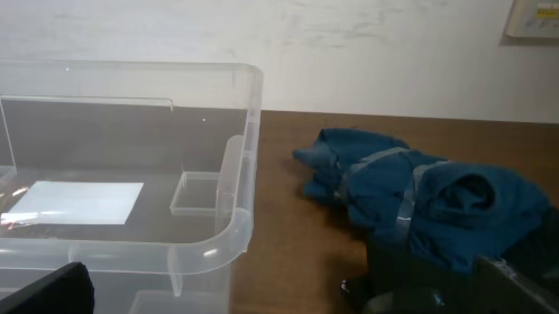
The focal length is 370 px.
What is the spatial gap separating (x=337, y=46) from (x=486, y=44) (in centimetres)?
23.1

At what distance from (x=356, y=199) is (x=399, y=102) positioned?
1.119ft

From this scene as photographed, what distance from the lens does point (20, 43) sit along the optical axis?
0.58 m

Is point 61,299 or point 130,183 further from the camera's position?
point 130,183

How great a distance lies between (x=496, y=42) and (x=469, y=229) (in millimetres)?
405

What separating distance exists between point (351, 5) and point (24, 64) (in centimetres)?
43.8

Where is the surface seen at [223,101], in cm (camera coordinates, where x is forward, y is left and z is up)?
(39.2, 6.0, 6.0)

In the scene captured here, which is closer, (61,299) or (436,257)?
(61,299)

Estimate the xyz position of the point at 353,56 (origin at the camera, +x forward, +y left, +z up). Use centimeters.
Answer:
(58.6, -11.8, 16.1)

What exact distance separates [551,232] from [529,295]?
0.31 metres

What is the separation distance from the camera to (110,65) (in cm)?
37.9

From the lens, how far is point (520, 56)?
22.92 inches

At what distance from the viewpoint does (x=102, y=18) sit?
556 mm

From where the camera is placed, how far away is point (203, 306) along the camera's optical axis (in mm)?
287

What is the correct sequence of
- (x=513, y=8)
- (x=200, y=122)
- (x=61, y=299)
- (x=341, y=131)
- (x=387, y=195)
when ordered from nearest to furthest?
(x=61, y=299) → (x=387, y=195) → (x=200, y=122) → (x=341, y=131) → (x=513, y=8)

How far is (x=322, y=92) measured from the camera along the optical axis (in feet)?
2.02

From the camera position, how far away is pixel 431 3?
1.783 ft

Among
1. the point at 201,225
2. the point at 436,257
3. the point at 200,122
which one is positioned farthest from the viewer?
the point at 200,122

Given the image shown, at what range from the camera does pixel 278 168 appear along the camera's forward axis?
46.9 centimetres

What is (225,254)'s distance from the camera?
163 mm

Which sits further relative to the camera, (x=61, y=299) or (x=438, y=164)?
(x=438, y=164)

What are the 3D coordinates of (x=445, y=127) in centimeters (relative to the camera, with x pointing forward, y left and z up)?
(60.3, -27.0, 4.9)

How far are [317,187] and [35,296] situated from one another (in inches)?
13.39
